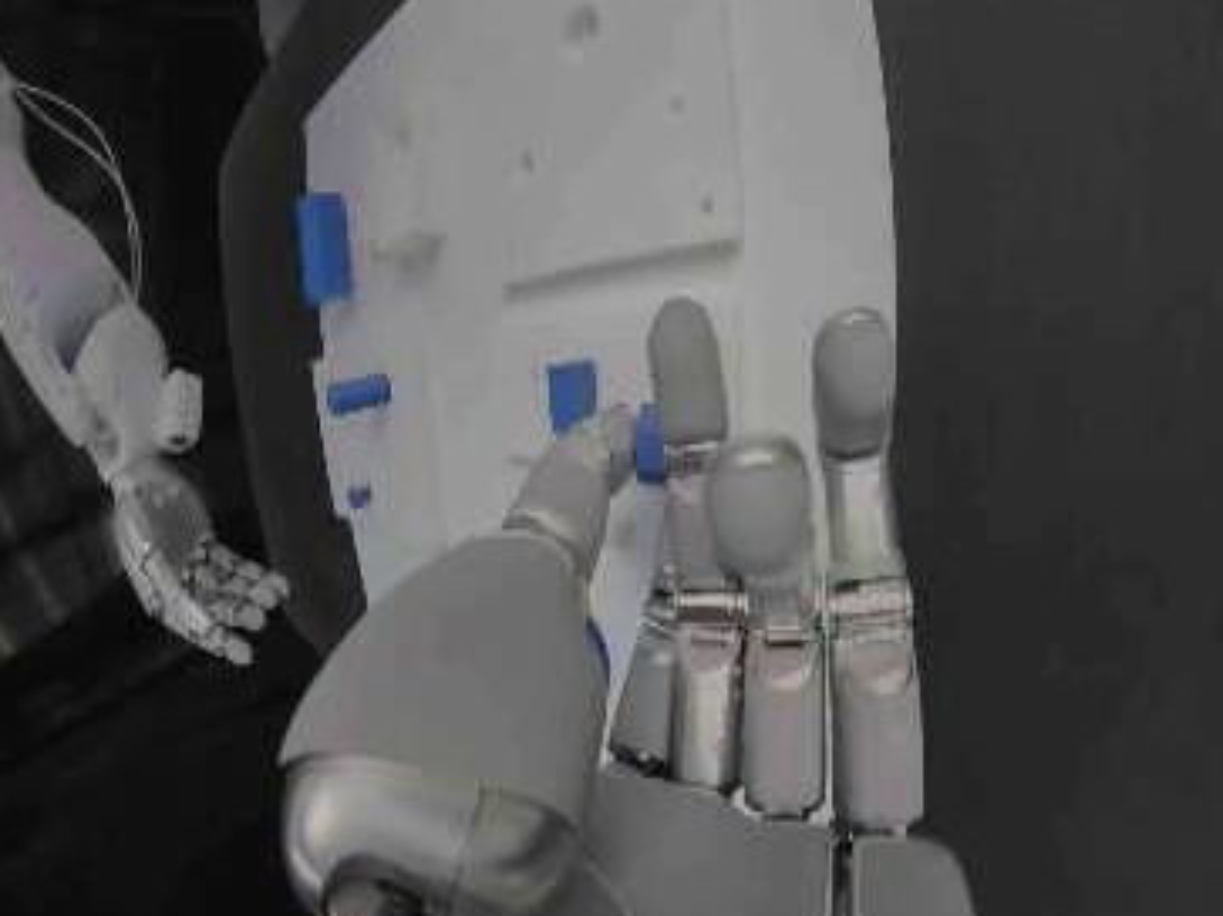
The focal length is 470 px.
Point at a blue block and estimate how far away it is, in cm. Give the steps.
Pixel: (321, 220)
Edge pixels: (321, 193), (327, 300)
Apparent span = √((327 - 321)² + (300 - 193)²) = 107 px
Real span ≈ 6.2 cm
Distance = focal length × real span / apparent span = 470 × 6.2 / 107 = 27.2 cm
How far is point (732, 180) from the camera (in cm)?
13.4
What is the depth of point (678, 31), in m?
0.129
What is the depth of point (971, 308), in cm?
11.0
